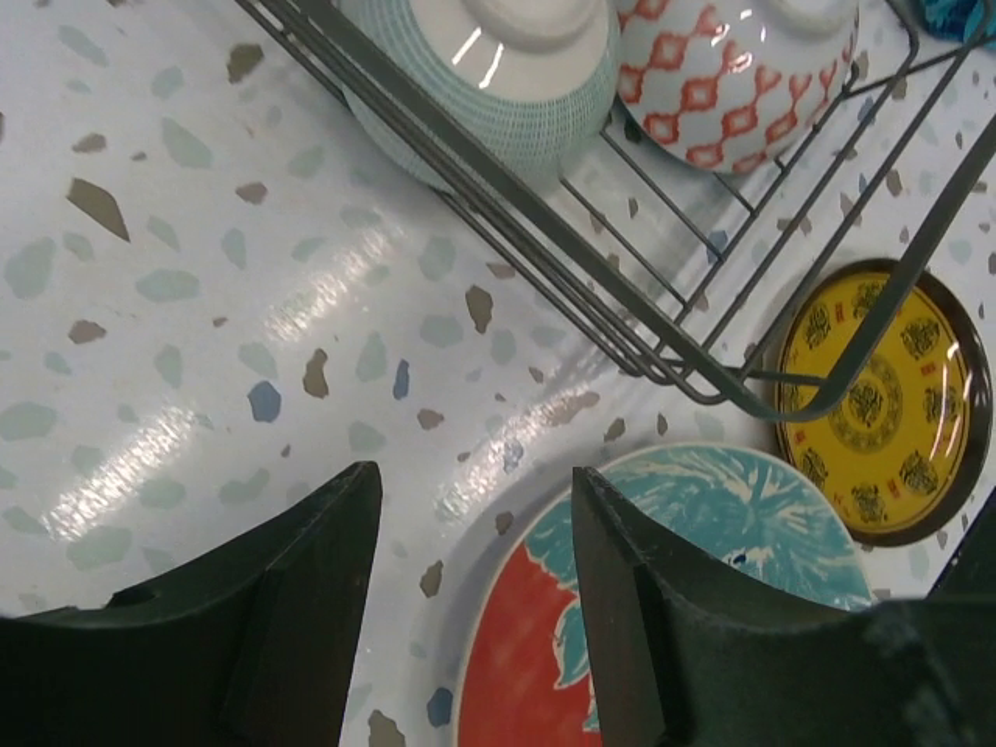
* **hand lateral shift for the patterned bowl at pixel (724, 81) (m; positive means right):** 0.09
* **forward gap from the jaw tips along the gripper's pointing direction to the patterned bowl at pixel (724, 81) (m):** 0.16
